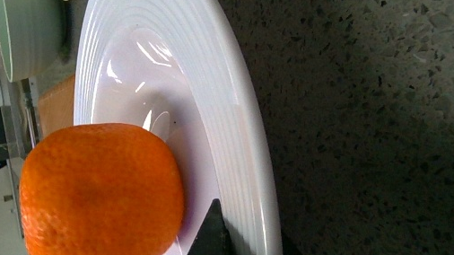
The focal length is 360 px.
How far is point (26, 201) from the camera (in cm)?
13.1
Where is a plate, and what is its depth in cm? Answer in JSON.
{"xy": [160, 53], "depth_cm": 15.3}
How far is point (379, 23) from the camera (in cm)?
8.7
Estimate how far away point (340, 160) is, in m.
0.10
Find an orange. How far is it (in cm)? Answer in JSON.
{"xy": [102, 191], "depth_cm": 13.4}
